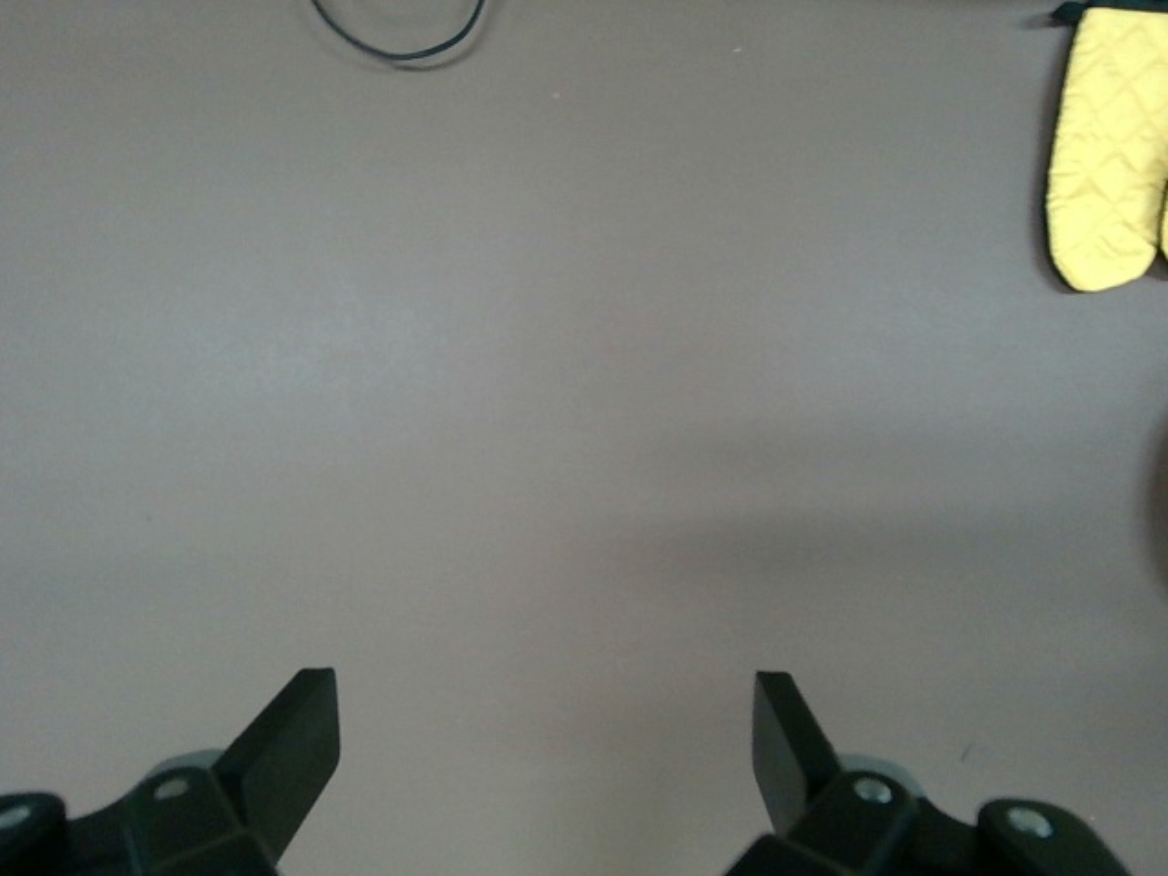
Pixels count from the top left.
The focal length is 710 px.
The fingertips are 0.440 m off the tabletop.
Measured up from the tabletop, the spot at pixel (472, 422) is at 0.000 m.
